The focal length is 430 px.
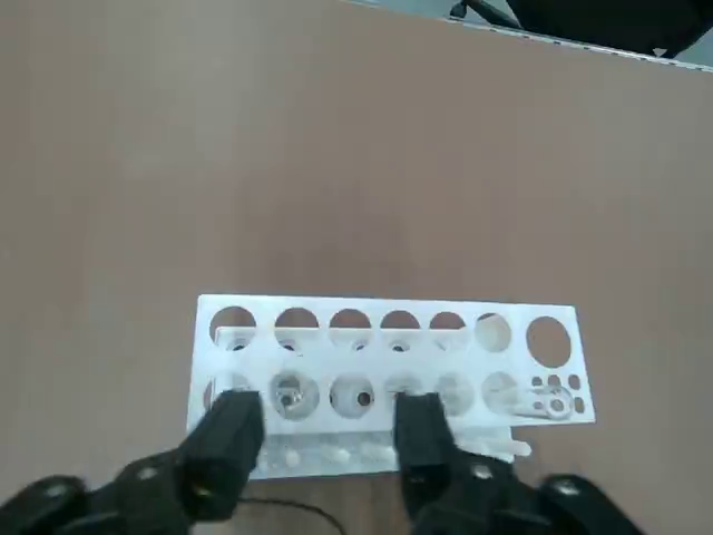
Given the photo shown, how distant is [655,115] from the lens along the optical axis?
476 mm

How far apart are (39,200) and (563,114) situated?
18.70 inches

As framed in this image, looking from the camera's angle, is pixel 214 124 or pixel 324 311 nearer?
pixel 324 311

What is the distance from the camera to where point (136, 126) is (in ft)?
1.110

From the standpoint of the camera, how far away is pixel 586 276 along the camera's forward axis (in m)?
0.391

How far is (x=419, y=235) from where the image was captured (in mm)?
366

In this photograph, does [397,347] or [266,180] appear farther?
[266,180]

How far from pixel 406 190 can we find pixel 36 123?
29.2 centimetres

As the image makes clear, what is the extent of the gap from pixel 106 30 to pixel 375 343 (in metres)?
0.349

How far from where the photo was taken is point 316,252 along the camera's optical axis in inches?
13.43

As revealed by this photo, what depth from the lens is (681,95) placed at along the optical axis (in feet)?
1.626

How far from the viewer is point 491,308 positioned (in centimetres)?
25.0

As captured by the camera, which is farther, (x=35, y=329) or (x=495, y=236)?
(x=495, y=236)

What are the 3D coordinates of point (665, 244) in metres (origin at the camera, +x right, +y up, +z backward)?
(0.304, 0.027, -0.424)

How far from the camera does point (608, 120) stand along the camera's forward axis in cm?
45.6

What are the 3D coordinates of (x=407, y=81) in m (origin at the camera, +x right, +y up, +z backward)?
(0.045, 0.182, -0.411)

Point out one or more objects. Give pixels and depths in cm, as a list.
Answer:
- test tube (289, 392): 21.3 cm
- rack (390, 334): 23.7 cm

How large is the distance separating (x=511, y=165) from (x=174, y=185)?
0.301m
